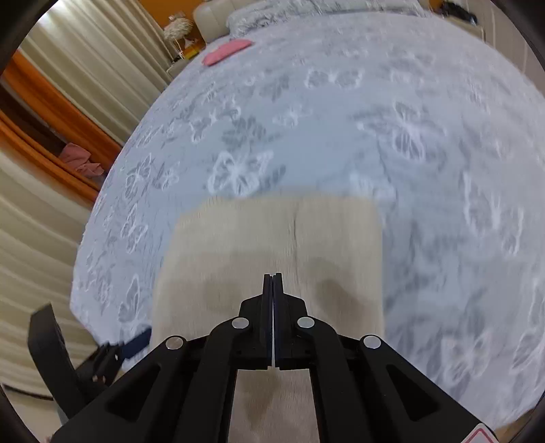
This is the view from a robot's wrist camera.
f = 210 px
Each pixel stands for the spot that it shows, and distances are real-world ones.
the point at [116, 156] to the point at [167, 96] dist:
76.5 cm.
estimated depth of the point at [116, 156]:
115.0 cm.
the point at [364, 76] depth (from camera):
31.7 cm.
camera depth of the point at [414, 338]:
14.7 cm.
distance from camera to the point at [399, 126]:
24.3 cm.
